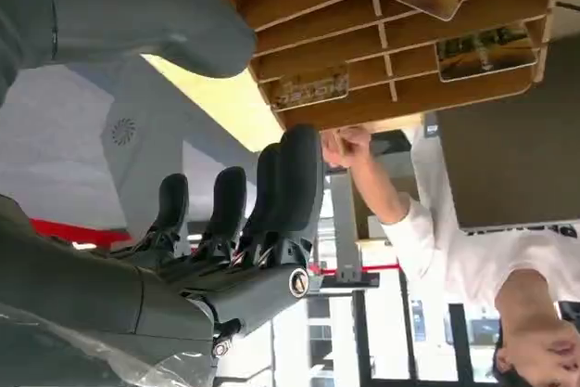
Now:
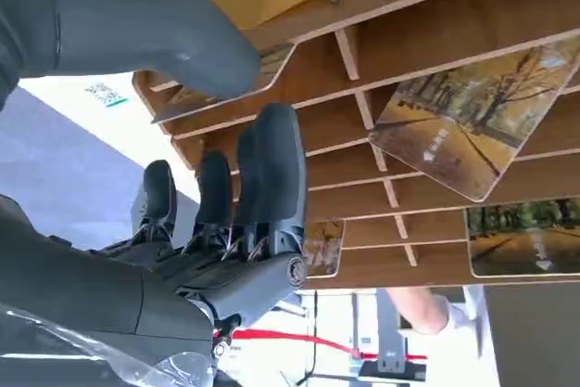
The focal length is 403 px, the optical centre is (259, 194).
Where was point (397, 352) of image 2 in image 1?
[353, 263]
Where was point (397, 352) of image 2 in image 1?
[354, 263]
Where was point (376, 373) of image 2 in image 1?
[336, 284]
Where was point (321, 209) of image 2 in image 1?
[332, 52]
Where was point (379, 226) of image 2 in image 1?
[372, 70]
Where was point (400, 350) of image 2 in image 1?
[357, 261]
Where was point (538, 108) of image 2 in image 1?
out of view
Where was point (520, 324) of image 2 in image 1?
[467, 157]
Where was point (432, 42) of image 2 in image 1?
out of view
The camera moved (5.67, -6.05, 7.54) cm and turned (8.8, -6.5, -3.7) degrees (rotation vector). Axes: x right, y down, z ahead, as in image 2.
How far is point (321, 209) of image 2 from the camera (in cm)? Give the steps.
In image 1: (332, 52)
Lens distortion: small
With the camera's turn undone = (332, 52) rotated by (-8.8, 6.5, 3.7) degrees = (384, 122)
Shift in y = 122 - 209 = -87 px
Pixels from centre = 122 - 194 = -72 px
Depth = (focal length * move down - pixels from centre * move ahead) / shift = (403 * (-6.05) - (-72) * 7.54) / (-87) = (-2438.15 - (-542.88)) / (-87) = -1895.27 / (-87) = 21.8 cm
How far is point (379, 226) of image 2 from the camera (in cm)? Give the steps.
In image 1: (372, 70)
Lens distortion: small
With the camera's turn undone = (372, 70) rotated by (-8.8, 6.5, 3.7) degrees = (424, 141)
Shift in y = 141 - 226 = -85 px
Pixels from centre = 141 - 194 = -53 px
Depth = (focal length * move down - pixels from centre * move ahead) / shift = (403 * (-6.05) - (-53) * 7.54) / (-85) = (-2438.15 - (-399.62)) / (-85) = -2038.53 / (-85) = 24.0 cm
